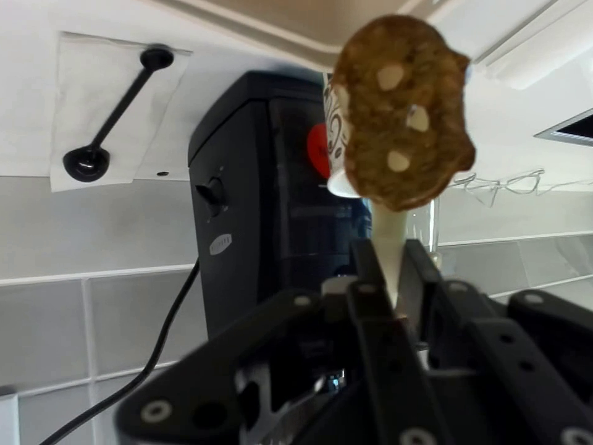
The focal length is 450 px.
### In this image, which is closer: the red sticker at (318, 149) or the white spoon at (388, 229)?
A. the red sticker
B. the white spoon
B.

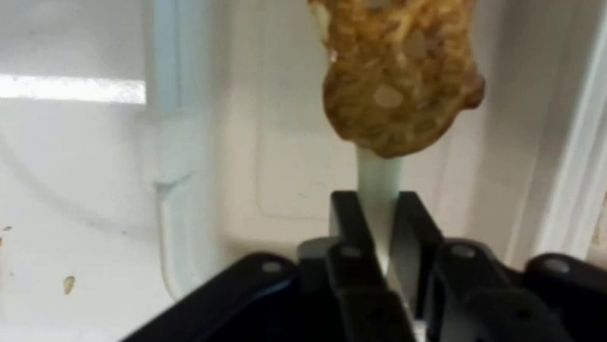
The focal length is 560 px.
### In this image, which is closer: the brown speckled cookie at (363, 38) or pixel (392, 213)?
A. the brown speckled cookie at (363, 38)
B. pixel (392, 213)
A.

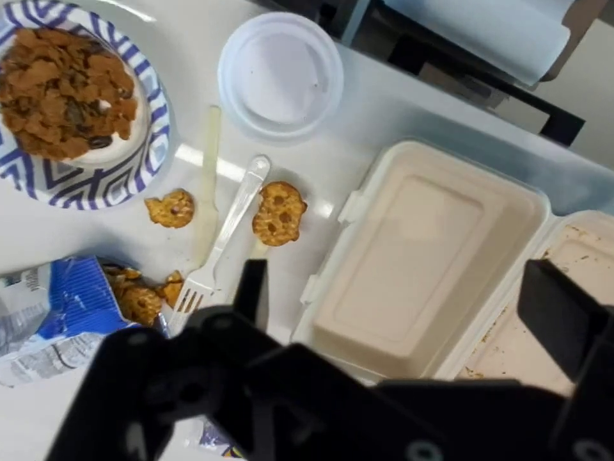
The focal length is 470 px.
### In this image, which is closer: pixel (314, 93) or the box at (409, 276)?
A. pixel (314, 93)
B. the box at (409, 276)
A.

